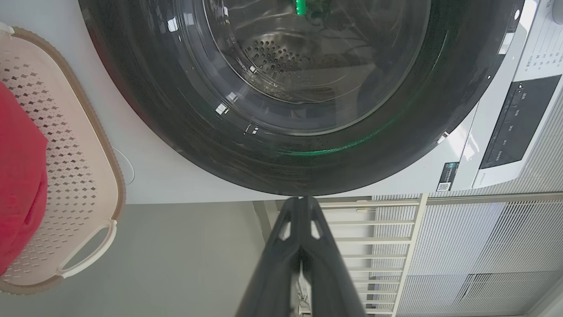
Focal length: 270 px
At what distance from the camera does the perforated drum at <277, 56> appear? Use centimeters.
38.4cm
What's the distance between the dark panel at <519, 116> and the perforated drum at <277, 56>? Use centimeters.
38.2cm
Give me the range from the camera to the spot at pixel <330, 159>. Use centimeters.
40.4cm
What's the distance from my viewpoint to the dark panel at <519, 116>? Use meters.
0.382m
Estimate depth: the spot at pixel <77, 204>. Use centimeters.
43.7cm
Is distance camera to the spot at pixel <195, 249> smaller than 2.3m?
yes
